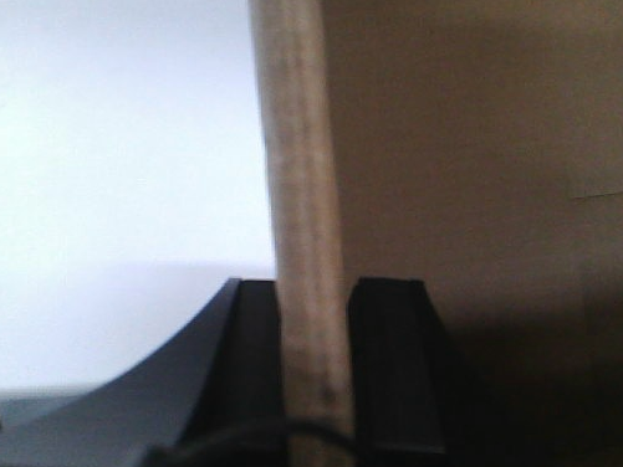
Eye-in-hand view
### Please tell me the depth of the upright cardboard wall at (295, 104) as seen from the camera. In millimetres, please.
approx. 81 mm

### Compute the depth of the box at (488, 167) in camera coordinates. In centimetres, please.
approx. 30.7 cm

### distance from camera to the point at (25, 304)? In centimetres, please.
approx. 36.8 cm

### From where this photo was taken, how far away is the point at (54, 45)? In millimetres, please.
approx. 388 mm

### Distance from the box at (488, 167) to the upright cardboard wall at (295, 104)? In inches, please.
approx. 9.6 in

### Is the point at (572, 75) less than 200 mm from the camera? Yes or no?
no

